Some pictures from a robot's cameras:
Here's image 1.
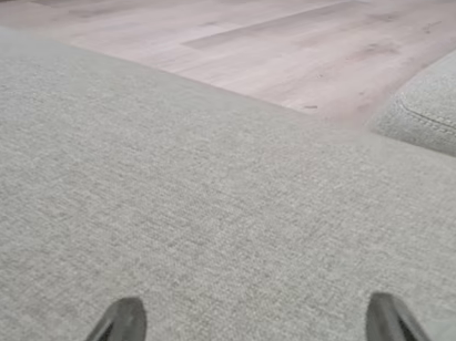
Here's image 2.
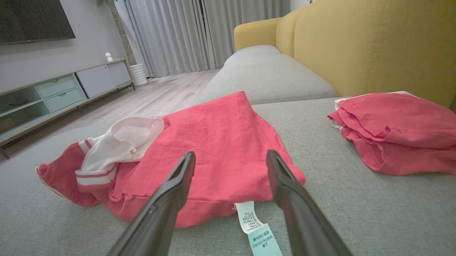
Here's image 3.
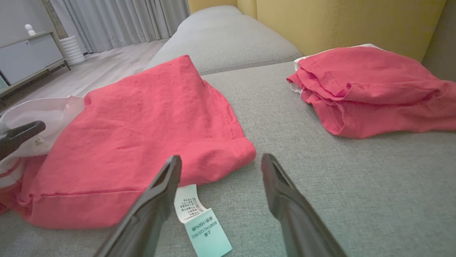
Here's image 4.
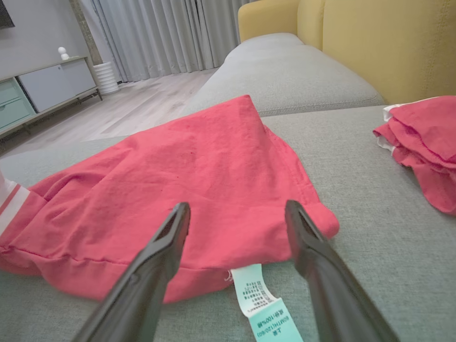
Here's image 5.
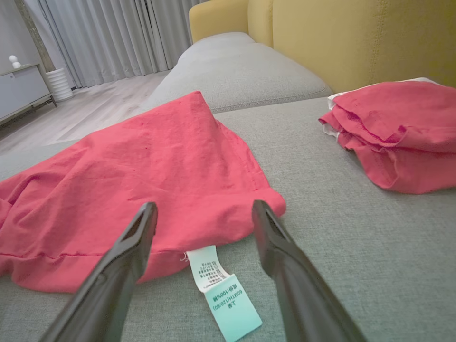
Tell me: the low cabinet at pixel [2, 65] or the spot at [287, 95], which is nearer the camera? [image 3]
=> The spot at [287, 95] is nearer.
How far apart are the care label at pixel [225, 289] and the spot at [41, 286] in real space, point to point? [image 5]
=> About 14.8 centimetres apart.
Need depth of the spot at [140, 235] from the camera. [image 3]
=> About 6.2 centimetres.
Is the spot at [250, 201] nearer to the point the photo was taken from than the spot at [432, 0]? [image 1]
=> yes
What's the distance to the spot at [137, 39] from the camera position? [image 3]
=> The depth is 343.3 centimetres.
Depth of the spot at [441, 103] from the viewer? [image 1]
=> About 45.5 centimetres from the camera.
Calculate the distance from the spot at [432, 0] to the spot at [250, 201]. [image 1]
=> Just about 288.8 centimetres.
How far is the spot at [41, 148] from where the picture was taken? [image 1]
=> About 22.2 centimetres from the camera.
